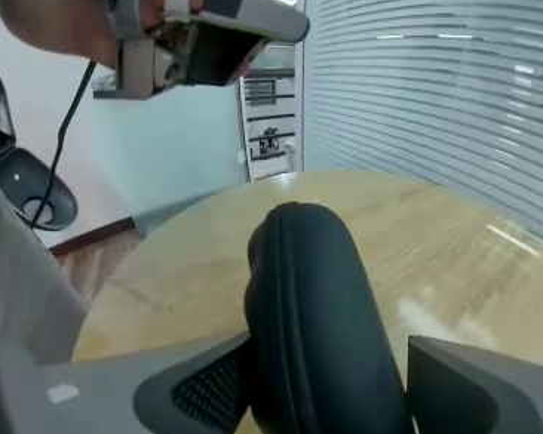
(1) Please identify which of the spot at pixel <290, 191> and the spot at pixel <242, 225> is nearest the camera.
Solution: the spot at pixel <242, 225>
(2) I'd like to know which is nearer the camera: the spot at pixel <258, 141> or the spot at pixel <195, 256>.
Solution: the spot at pixel <195, 256>
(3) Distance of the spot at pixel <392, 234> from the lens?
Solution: approx. 26.5 cm
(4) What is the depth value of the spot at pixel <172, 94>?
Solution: approx. 152.6 cm
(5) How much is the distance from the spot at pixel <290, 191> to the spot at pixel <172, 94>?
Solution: approx. 159.5 cm
